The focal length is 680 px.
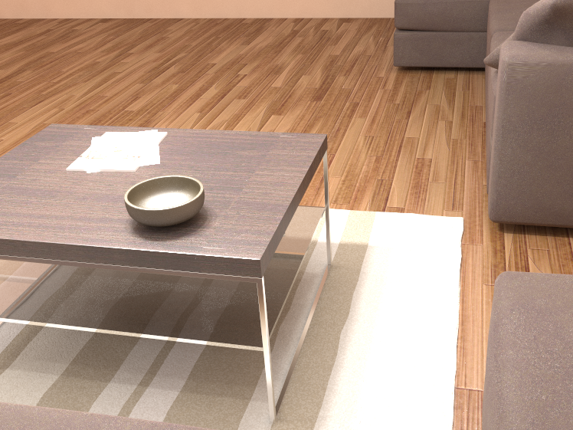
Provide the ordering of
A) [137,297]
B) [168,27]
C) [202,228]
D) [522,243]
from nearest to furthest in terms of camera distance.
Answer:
[202,228]
[137,297]
[522,243]
[168,27]

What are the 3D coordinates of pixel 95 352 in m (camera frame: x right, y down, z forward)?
(-0.64, 0.46, 2.30)

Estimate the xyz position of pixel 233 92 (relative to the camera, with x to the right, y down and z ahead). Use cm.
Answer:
(-37, -86, 475)

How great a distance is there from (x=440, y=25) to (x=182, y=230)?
11.2ft

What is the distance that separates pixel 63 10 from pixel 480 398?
6.74 metres

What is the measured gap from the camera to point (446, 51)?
475 centimetres

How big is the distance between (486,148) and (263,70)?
2.14 metres

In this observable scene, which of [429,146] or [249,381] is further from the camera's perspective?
[429,146]

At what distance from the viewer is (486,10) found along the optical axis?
4.55 m

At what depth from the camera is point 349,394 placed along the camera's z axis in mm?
2039

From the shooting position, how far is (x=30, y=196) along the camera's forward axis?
6.92ft

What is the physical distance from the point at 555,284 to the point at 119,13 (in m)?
6.57

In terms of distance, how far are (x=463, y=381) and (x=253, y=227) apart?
82 cm

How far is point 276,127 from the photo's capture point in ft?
13.4

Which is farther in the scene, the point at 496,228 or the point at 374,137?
the point at 374,137

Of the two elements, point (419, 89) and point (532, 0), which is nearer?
point (532, 0)

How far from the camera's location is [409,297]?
2.46 meters

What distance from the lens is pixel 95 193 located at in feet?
6.89

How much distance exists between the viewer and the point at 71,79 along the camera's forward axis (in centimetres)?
528

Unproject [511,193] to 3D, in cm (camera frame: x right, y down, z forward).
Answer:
(90, -9, 270)

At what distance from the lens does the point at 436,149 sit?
3.66m

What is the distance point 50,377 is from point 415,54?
11.6 ft

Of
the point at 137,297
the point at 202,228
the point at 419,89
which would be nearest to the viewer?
the point at 202,228
